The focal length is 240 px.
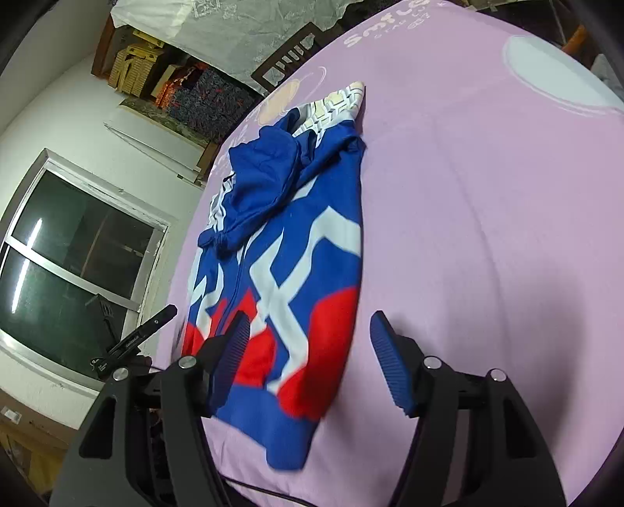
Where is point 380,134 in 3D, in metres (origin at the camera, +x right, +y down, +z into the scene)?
(0.071, -0.122, 0.213)

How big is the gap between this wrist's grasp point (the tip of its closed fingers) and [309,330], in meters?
0.04

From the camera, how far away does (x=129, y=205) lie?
3.836ft

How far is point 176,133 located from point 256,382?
1.76 m

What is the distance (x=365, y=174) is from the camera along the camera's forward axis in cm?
20.9

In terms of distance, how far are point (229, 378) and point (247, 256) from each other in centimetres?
21.8

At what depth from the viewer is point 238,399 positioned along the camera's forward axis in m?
0.20

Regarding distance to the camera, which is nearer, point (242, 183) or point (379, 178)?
point (379, 178)

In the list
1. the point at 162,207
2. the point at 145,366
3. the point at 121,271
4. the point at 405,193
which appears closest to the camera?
the point at 405,193

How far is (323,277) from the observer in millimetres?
183

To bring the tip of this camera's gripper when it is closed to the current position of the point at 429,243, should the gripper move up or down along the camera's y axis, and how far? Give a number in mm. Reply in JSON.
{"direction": "up", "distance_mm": 44}

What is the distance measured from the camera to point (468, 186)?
13.1 cm

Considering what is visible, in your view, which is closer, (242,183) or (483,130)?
(483,130)

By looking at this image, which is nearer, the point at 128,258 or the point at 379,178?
the point at 379,178

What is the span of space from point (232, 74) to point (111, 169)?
3.009ft

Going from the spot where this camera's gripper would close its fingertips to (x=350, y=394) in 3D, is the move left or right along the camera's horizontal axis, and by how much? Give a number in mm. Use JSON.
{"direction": "right", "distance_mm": 25}

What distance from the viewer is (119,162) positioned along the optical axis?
1068 millimetres

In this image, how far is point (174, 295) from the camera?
54.0 centimetres

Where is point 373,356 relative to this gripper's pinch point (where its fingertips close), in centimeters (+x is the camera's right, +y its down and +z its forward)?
(3.9, 2.6, 0.9)

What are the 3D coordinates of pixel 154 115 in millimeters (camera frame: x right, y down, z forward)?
(-1100, -1001, 1223)

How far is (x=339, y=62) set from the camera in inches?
15.17

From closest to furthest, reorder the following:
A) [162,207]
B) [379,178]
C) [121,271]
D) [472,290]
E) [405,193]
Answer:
1. [472,290]
2. [405,193]
3. [379,178]
4. [121,271]
5. [162,207]

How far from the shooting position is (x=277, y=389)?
0.17 meters

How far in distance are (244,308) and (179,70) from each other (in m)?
1.82

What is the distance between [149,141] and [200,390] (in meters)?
1.71

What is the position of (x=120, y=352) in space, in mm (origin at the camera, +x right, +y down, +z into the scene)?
(-259, 132, 234)

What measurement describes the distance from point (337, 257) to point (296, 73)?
2.049ft
